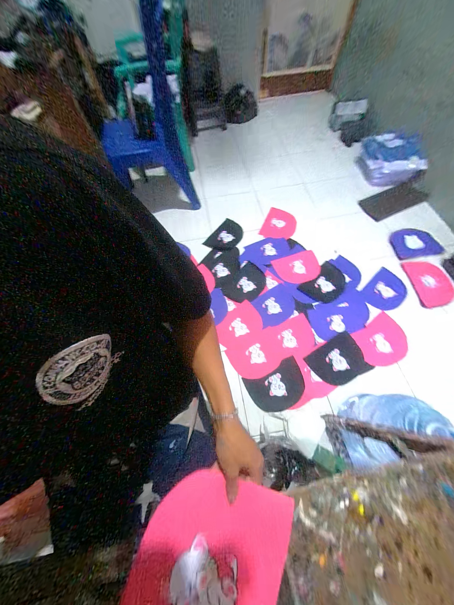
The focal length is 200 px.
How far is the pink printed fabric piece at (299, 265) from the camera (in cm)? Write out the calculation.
Endpoints: (277, 275), (318, 261)
Physical size: about 27.4 cm
Apparent size = sqrt((318 - 277)^2 + (275 - 261)^2) = 43 px
Depth = focal length * physical size / apparent size = 200 * 27.4 / 43 = 127.4 cm
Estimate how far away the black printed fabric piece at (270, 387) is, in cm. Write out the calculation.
Endpoints: (252, 400), (303, 377)
Physical size: about 27.4 cm
Apparent size = sqrt((303 - 252)^2 + (400 - 377)^2) = 56 px
Depth = focal length * physical size / apparent size = 200 * 27.4 / 56 = 97.9 cm
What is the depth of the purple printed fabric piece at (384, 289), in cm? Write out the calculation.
Endpoints: (397, 276), (371, 305)
Physical size: about 23.1 cm
Apparent size = sqrt((397 - 371)^2 + (305 - 276)^2) = 39 px
Depth = focal length * physical size / apparent size = 200 * 23.1 / 39 = 118.5 cm
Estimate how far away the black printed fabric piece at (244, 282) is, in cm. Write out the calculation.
Endpoints: (258, 267), (229, 299)
Physical size: about 26.6 cm
Apparent size = sqrt((258 - 229)^2 + (299 - 267)^2) = 43 px
Depth = focal length * physical size / apparent size = 200 * 26.6 / 43 = 123.7 cm
